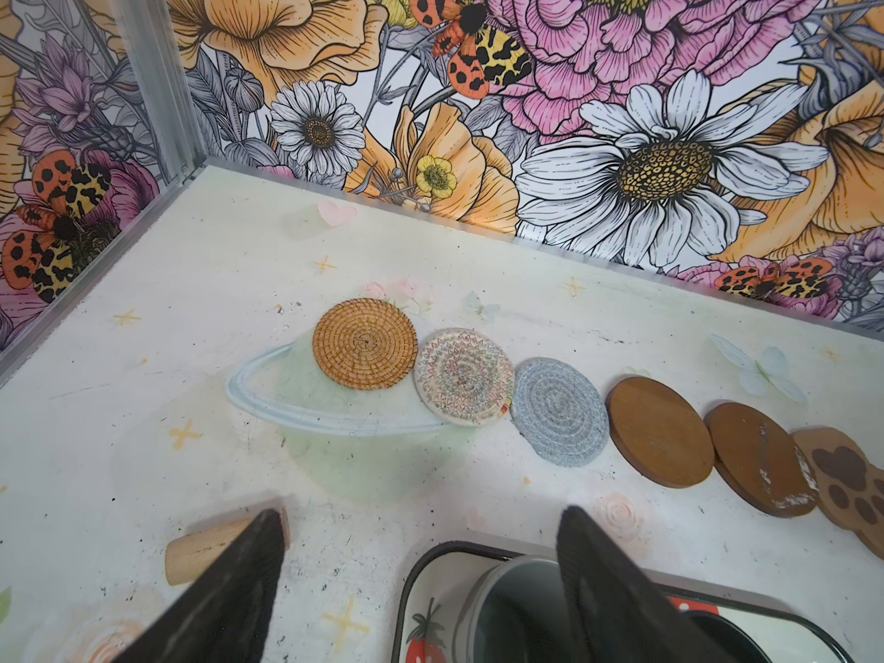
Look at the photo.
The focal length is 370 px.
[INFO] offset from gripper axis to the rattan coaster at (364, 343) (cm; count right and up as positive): (-5.6, -10.5)
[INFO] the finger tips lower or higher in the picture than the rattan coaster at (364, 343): lower
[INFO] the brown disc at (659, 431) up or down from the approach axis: down
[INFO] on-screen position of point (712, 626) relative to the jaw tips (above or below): below
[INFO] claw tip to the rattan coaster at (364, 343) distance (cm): 29.7
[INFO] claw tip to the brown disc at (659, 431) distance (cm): 37.8
